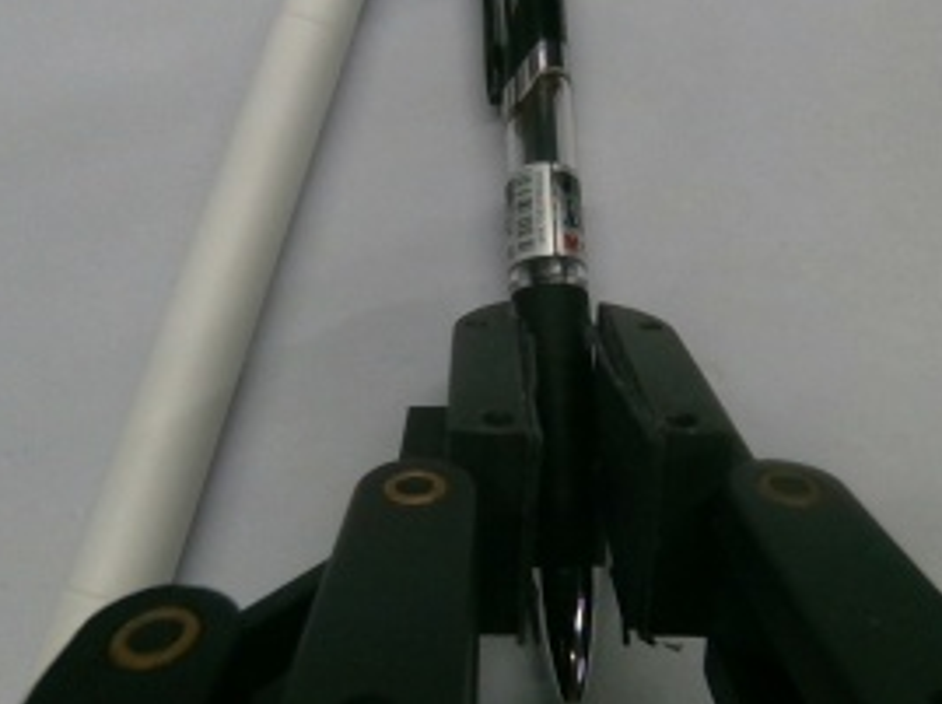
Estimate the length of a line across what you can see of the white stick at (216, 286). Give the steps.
Actual size ≈ 1.1 cm
Edge pixels: (183, 275), (259, 302)
Apparent size = √((259 - 183)² + (302 - 275)²) = 81 px
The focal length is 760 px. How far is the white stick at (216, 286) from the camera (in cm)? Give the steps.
Distance = focal length · actual size / apparent size = 760 · 1.1 / 81 = 10.3 cm
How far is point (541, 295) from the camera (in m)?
0.093
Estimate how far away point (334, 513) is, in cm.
10.7
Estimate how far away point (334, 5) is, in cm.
12.5
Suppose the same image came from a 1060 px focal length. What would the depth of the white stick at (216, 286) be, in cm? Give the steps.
Distance = focal length · actual size / apparent size = 1060 · 1.1 / 81 = 14.4 cm
